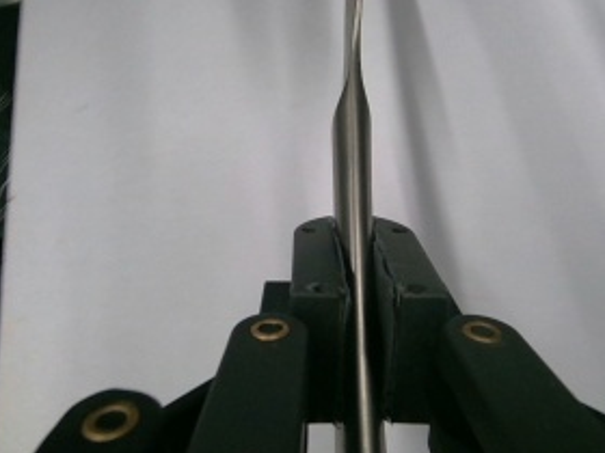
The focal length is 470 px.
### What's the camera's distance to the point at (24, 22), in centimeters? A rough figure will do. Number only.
22

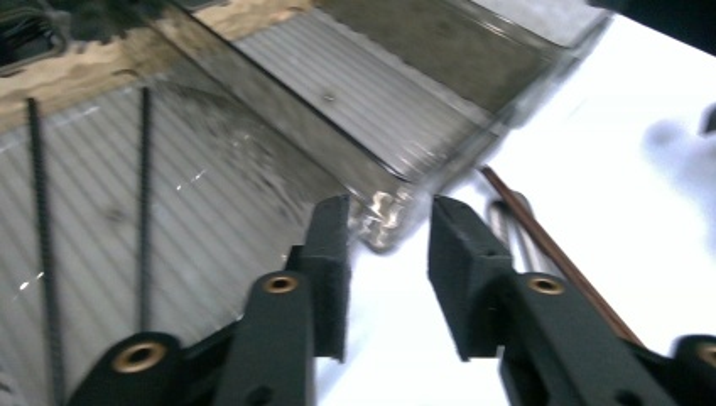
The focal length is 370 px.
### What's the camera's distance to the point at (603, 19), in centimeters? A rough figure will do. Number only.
28

